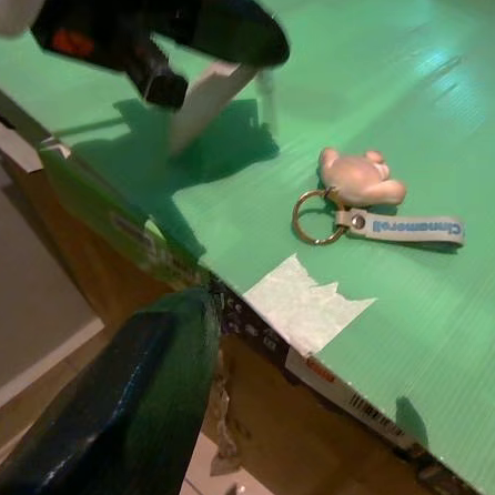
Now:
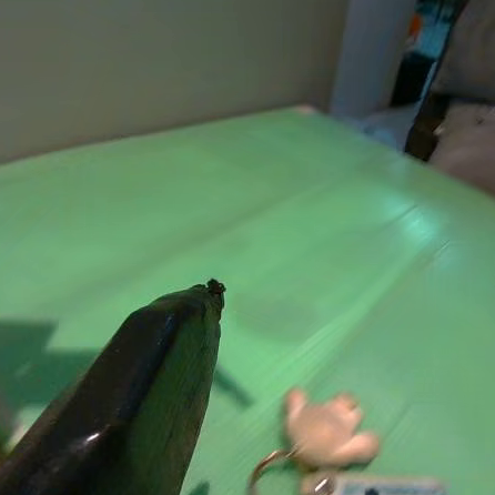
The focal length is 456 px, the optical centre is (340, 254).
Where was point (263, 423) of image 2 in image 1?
[302, 179]
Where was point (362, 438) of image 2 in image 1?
[389, 184]
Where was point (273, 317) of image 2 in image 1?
[306, 102]
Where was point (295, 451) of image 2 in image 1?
[331, 189]
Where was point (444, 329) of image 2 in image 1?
[470, 118]
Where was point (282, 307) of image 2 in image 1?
[313, 94]
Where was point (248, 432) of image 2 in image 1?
[289, 184]
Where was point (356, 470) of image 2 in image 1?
[385, 211]
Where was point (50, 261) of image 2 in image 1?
hidden
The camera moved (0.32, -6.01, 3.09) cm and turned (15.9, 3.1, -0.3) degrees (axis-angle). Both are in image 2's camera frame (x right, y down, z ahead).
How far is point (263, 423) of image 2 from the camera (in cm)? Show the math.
Same point in image 1: (302, 179)
Lens distortion: small
With the camera's turn undone = (302, 179) rotated by (-15.9, -3.1, 0.3) degrees = (277, 306)
Shift in y = 306 - 423 = -117 px
Pixels from centre = 306 - 254 = 52 px
Depth = (focal length * move down - pixels from centre * move ahead) / shift = (456 * (-6.01) - 52 * 3.09) / (-117) = (-2740.56 - 160.68) / (-117) = -2901.24 / (-117) = 24.8 cm
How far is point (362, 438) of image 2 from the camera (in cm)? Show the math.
Same point in image 1: (389, 184)
Lens distortion: small
With the camera's turn undone = (389, 184) rotated by (-15.9, -3.1, 0.3) degrees = (364, 312)
Shift in y = 312 - 438 = -126 px
Pixels from centre = 312 - 254 = 58 px
Depth = (focal length * move down - pixels from centre * move ahead) / shift = (456 * (-6.01) - 58 * 3.09) / (-126) = (-2740.56 - 179.22) / (-126) = -2919.78 / (-126) = 23.2 cm
